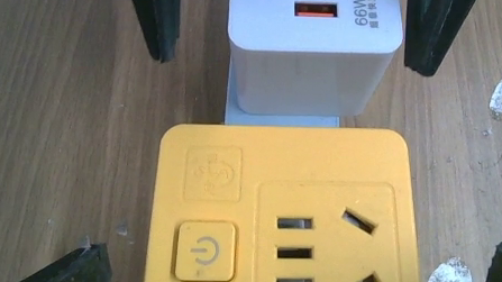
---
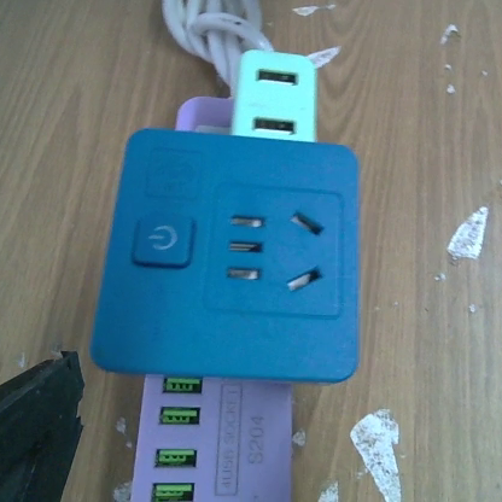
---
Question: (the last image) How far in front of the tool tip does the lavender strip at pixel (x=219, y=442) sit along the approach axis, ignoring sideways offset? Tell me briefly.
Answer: The lavender strip at pixel (x=219, y=442): 2.1 cm.

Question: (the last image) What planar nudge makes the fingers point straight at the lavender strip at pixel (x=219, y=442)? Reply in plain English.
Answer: 2.2 cm to the left and 4.2 cm down to line up with the lavender strip at pixel (x=219, y=442).

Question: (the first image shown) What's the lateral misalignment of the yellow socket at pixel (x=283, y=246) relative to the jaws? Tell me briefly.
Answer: Looks like 0.3 cm to the left.

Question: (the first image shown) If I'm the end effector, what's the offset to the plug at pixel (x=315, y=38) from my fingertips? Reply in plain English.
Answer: 0.6 cm to the right, 3.8 cm up and 5.0 cm forward to reach the plug at pixel (x=315, y=38).

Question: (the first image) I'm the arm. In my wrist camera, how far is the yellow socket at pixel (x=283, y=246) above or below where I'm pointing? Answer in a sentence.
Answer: I'd say 0.6 cm up.

